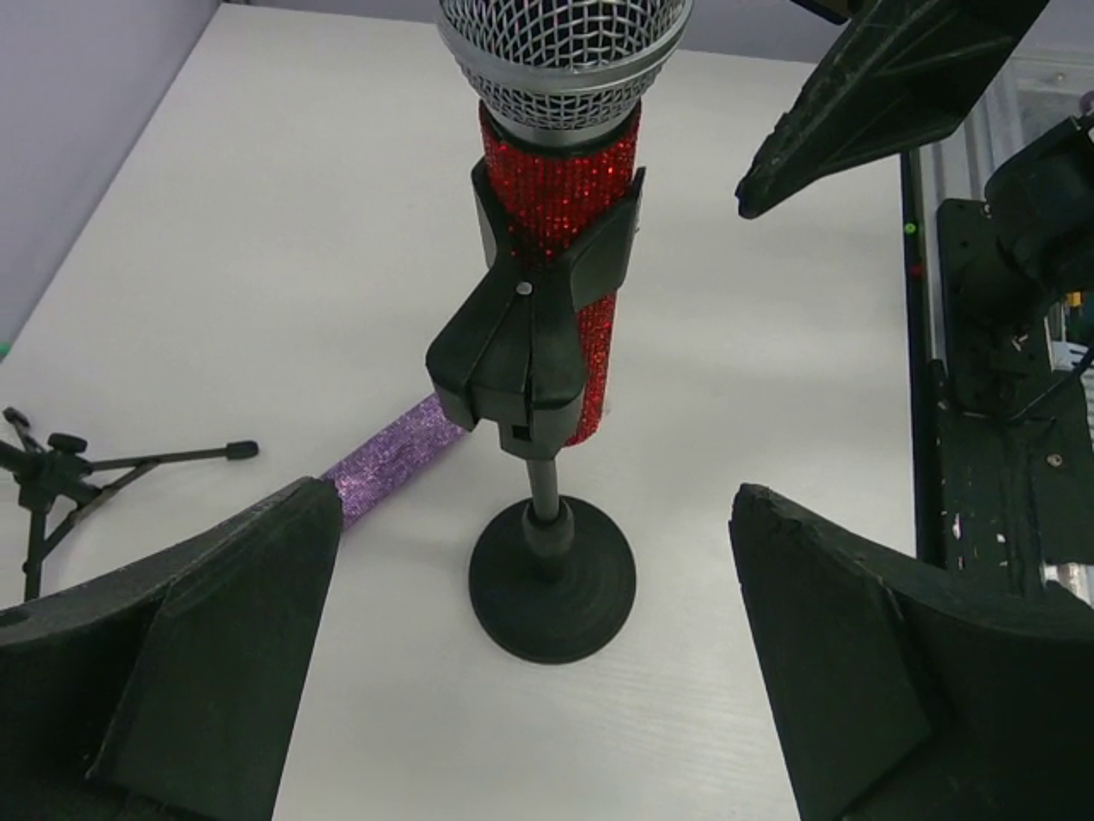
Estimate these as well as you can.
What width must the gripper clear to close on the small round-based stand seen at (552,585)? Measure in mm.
109 mm
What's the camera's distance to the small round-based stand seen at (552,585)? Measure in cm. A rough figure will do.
43 cm
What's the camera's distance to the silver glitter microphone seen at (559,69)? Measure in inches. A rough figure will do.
5 in
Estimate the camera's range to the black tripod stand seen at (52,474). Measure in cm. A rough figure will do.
42 cm
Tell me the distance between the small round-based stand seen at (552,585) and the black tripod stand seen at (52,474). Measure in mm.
322 mm
